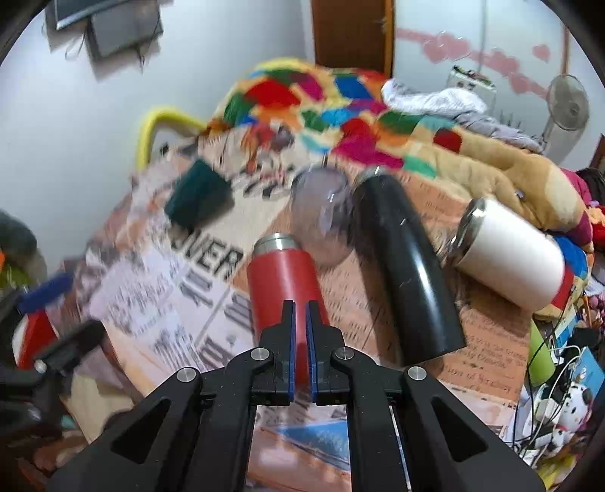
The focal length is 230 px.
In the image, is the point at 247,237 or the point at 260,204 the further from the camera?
the point at 260,204

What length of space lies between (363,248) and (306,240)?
0.07 m

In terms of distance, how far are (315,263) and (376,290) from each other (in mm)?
68

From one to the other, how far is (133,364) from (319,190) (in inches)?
10.93

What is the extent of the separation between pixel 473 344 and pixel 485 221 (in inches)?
4.75

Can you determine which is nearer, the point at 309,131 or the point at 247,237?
the point at 247,237

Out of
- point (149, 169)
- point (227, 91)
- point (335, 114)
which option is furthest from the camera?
point (227, 91)

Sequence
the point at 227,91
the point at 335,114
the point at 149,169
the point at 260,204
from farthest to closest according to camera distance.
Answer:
1. the point at 227,91
2. the point at 335,114
3. the point at 149,169
4. the point at 260,204

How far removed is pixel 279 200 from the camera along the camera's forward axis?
30.5 centimetres

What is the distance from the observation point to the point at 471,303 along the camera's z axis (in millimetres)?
193

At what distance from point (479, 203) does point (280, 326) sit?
0.21 meters

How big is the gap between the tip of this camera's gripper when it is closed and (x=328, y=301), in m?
0.10

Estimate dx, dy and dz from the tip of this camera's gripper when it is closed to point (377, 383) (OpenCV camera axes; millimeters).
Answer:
(25, 6, -67)

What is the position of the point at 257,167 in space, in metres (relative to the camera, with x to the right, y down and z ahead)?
(-0.076, -0.167, 0.450)

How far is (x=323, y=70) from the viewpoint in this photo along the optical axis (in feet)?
2.35

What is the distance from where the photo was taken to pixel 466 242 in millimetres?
176

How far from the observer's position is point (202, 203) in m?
0.28

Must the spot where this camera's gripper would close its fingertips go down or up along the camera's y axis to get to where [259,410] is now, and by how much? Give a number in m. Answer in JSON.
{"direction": "down", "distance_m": 0.105}

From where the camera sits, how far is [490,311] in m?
0.18

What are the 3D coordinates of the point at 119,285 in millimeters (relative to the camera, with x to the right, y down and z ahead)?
(-255, 51, 265)

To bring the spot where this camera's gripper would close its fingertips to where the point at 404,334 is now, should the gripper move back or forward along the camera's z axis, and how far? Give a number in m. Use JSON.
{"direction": "forward", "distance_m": 0.024}

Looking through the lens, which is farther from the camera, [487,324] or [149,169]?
[149,169]

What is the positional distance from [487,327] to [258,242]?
0.829 ft

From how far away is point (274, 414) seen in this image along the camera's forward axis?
167 millimetres

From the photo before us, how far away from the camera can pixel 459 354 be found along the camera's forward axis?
6.63 inches

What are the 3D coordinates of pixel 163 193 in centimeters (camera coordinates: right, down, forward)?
(-30.9, -13.3, 47.3)

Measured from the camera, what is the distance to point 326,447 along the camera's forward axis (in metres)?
0.14
